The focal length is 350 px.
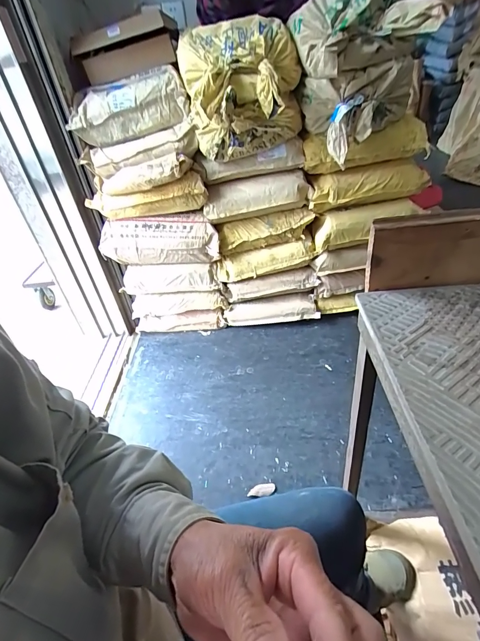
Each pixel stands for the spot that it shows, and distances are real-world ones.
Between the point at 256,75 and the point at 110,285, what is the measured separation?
94.8cm

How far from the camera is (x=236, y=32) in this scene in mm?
1029

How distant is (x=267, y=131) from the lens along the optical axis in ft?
3.81

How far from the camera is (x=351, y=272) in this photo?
1.46 meters

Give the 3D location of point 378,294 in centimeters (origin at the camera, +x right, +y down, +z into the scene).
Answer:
(18.6, -3.4, 47.0)

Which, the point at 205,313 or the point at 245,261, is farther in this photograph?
the point at 205,313

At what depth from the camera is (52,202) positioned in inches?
51.57

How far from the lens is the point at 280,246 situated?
56.08 inches

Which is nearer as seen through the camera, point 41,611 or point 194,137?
point 41,611

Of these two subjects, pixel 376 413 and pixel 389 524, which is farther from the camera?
pixel 376 413

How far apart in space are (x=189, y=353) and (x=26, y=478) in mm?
1306

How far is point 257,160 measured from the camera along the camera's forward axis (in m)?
1.25

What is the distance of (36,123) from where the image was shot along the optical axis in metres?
1.12

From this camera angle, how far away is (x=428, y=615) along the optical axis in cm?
64.2

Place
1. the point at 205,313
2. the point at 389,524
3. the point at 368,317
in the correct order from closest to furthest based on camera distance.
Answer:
the point at 368,317, the point at 389,524, the point at 205,313

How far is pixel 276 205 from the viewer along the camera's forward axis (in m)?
1.31

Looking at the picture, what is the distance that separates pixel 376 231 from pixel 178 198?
3.241 ft

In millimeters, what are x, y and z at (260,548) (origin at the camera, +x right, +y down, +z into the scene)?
(11, 120, 186)

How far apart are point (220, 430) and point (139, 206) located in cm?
85.3

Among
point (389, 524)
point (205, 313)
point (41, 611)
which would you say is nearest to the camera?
point (41, 611)

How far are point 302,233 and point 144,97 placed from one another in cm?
72.5

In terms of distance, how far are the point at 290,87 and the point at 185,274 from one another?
759mm

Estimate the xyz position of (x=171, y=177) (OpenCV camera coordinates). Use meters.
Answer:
(-0.236, -0.490, 1.198)
